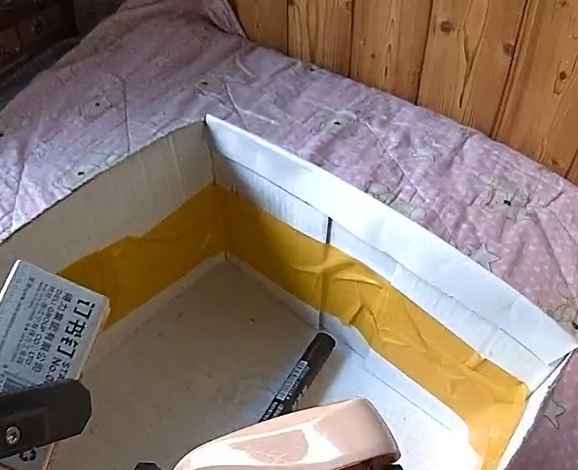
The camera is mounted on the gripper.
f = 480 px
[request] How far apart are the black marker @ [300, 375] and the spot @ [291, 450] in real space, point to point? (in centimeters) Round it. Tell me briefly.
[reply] Estimated: 17 centimetres.
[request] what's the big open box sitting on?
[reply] a pink quilted blanket
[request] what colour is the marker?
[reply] the marker is black.
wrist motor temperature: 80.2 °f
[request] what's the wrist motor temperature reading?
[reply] the wrist motor is at 80.2 °f.
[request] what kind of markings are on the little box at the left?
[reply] printed text, including chinese characters
